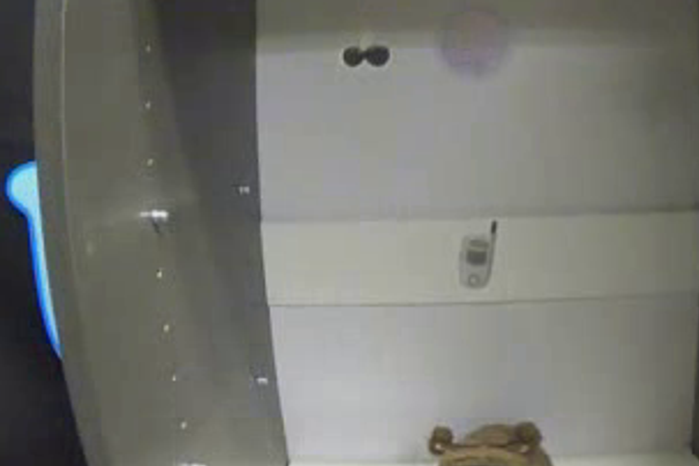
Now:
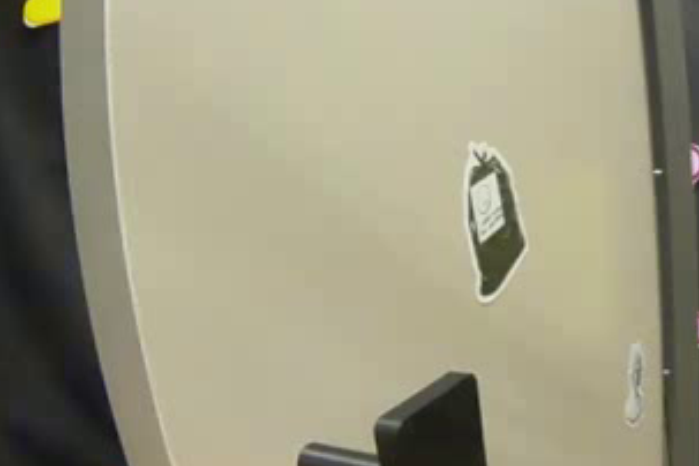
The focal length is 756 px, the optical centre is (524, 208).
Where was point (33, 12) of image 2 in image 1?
out of view
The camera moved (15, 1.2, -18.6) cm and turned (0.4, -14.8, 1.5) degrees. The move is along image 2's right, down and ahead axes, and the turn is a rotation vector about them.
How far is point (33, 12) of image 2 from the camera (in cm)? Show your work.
In image 1: out of view, so can't triangulate
Depth ≈ 93.5 cm
